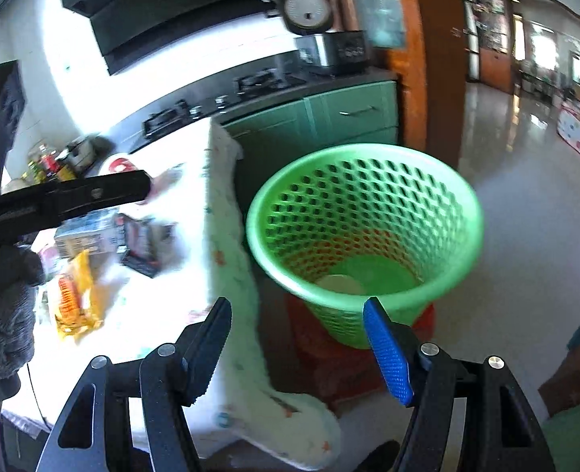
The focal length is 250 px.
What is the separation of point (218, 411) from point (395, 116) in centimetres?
111.0

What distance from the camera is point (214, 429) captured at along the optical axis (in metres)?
0.126

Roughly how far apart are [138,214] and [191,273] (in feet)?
0.682

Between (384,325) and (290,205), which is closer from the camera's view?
(384,325)

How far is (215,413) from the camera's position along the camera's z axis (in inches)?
5.14

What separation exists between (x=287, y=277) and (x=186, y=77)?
4.236 ft

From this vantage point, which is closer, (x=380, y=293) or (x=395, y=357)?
(x=395, y=357)

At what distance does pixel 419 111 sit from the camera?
2.666 feet

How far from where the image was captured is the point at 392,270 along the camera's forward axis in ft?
1.461

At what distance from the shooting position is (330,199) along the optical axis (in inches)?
15.75

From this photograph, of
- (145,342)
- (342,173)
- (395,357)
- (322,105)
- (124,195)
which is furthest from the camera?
(322,105)

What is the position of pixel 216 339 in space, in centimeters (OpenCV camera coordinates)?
(-3.0, 4.2, 9.0)

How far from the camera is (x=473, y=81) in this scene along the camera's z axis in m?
3.026

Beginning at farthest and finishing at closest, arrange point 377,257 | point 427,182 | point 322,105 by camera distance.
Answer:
point 322,105 → point 377,257 → point 427,182

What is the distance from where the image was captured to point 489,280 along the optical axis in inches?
33.59

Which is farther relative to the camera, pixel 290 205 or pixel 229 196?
pixel 229 196

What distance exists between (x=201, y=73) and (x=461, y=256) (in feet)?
4.440

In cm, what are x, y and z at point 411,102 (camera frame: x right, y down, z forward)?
(49.8, -55.3, 82.3)

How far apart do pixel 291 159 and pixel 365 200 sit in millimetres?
589

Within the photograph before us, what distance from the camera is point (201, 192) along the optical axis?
0.337 meters

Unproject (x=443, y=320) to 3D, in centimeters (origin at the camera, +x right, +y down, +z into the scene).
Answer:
(61.6, 34.1, 81.7)

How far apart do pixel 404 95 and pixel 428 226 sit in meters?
0.806

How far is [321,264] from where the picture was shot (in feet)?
1.481
